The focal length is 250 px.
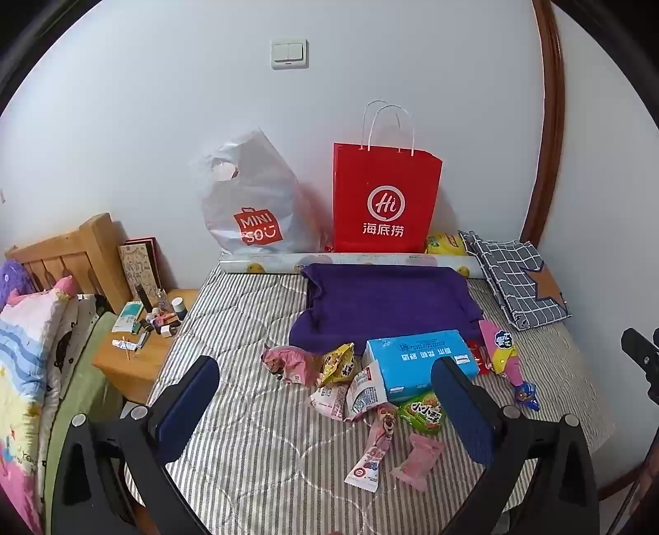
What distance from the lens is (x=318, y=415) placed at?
312 millimetres

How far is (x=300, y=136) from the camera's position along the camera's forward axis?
1.792 feet

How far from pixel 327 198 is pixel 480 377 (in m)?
0.552

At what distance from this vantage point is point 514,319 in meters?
0.429

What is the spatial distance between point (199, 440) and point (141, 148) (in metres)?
0.761

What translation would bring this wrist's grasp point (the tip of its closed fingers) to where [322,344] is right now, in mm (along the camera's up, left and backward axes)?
(-54, 5, -253)

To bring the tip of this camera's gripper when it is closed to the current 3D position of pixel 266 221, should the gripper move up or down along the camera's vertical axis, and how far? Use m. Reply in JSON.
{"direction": "up", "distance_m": 0.173}

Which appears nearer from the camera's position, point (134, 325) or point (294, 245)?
point (294, 245)

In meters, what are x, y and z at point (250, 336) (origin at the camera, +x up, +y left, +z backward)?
(-0.088, 0.132, -0.424)

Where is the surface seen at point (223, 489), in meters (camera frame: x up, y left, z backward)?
(-0.247, 0.125, -0.215)

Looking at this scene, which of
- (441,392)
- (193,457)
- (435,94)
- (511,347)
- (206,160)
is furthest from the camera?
(435,94)

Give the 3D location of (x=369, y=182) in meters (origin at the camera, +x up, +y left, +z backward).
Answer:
(0.220, -0.092, -0.502)

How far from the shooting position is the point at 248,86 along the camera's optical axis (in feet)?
1.498

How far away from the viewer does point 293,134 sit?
54.2 centimetres

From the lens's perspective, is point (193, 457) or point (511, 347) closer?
point (193, 457)

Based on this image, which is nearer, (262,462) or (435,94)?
(262,462)

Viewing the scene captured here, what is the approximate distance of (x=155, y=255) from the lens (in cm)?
72.5

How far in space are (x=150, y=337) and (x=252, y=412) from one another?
509 mm

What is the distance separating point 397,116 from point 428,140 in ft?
0.343

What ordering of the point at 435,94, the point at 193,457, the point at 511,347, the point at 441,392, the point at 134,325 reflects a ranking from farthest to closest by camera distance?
1. the point at 134,325
2. the point at 435,94
3. the point at 511,347
4. the point at 193,457
5. the point at 441,392

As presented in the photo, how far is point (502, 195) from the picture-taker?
0.619m

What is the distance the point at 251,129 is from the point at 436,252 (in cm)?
56.3

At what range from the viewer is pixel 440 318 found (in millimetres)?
455

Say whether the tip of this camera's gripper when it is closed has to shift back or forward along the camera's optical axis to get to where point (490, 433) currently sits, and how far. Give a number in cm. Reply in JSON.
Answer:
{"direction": "back", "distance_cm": 7.6}

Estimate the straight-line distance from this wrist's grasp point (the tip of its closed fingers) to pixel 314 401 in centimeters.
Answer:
21.5

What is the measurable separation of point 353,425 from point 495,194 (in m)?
0.754

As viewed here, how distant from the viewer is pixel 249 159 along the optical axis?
0.399 meters
